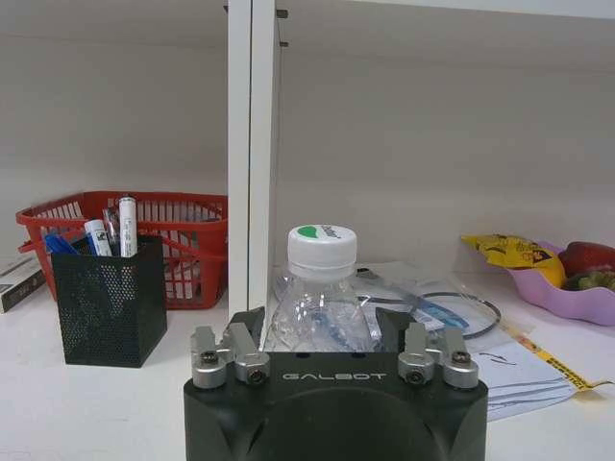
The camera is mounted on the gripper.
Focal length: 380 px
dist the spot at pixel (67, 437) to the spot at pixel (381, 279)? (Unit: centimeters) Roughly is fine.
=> 36 cm
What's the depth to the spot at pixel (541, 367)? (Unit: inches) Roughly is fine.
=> 14 in
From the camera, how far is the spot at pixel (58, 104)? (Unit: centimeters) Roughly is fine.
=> 52 cm
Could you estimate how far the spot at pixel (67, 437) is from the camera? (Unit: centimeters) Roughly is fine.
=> 26 cm
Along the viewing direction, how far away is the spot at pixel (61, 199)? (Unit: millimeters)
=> 495 mm
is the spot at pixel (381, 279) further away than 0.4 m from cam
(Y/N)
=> Y
